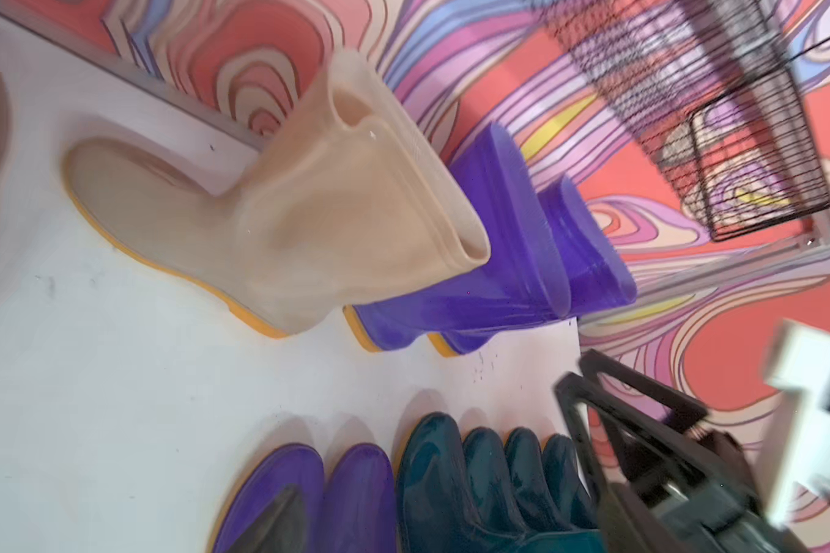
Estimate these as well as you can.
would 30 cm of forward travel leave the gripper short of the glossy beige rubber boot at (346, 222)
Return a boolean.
false

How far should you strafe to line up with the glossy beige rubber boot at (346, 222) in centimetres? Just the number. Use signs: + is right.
-7.8

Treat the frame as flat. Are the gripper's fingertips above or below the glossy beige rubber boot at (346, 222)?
below

